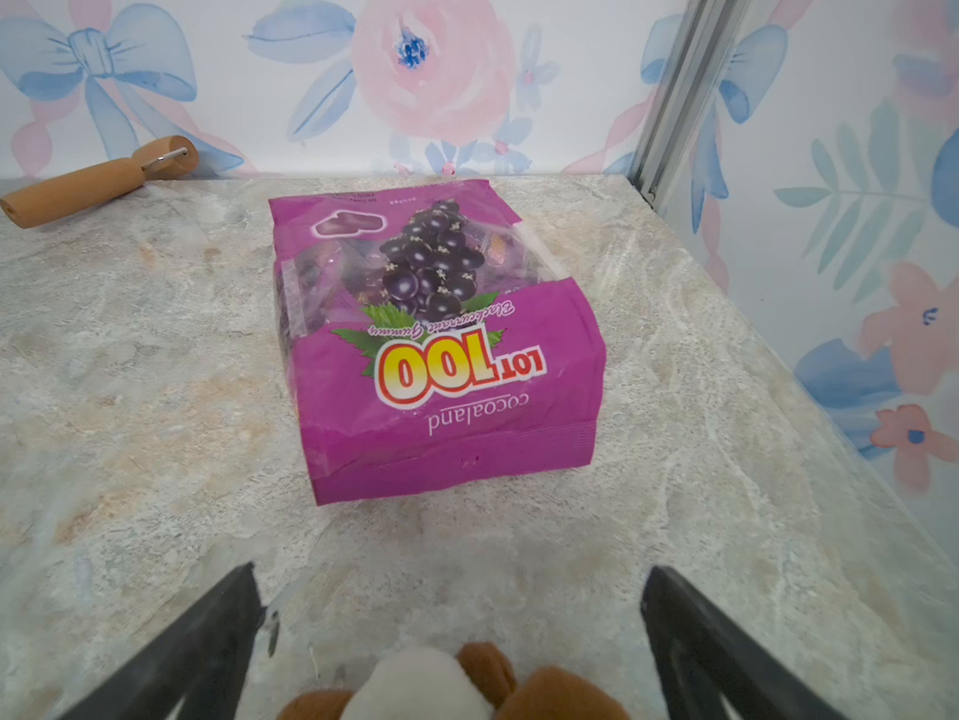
From the camera's view, the space between the purple snack packet near (x=444, y=348) and the wooden roller near (x=164, y=158) lies on which side of the purple snack packet near (x=444, y=348), left or right?
A: left B: right
A
If you cut the photo in half but wanted to keep the wooden roller near (x=164, y=158), which half would you keep, left or right?
A: left B: right
A
Sliding a ruler held flat across the picture from its top edge downward, which of the purple snack packet near (x=444, y=348) or the wooden roller near (x=164, y=158) does the ruler reach first?
A: the wooden roller B: the purple snack packet
A
If the camera moved only as far as the purple snack packet near (x=444, y=348) is away, would it still fall short of the wooden roller near (x=164, y=158)?
A: no B: yes
B
